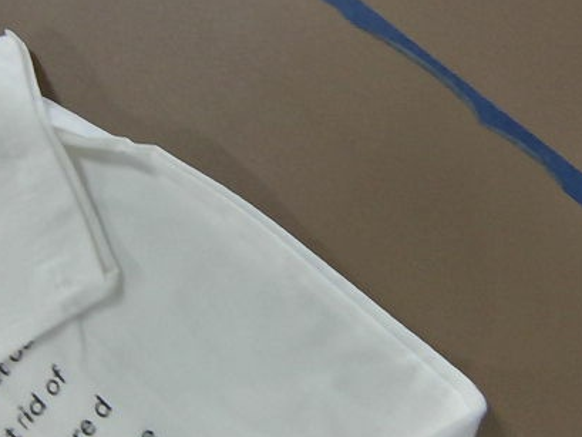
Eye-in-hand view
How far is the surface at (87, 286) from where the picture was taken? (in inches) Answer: 11.1 inches
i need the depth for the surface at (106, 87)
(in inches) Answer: 11.5 inches
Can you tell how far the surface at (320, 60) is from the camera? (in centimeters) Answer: 27.3 centimeters
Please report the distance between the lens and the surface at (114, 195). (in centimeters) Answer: 28.7 centimeters
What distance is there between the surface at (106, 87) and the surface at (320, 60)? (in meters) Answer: 0.097 meters
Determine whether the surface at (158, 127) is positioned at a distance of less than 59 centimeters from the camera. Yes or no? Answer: yes
